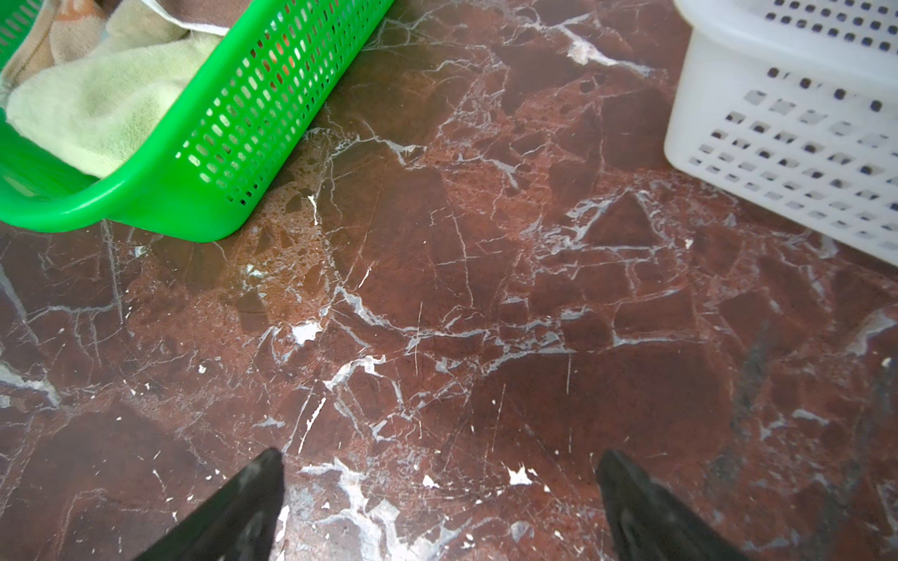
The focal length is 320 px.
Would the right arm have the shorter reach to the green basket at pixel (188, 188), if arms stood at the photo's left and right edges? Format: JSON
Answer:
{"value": "no"}
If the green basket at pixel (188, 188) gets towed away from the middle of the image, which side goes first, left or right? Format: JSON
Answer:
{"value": "left"}
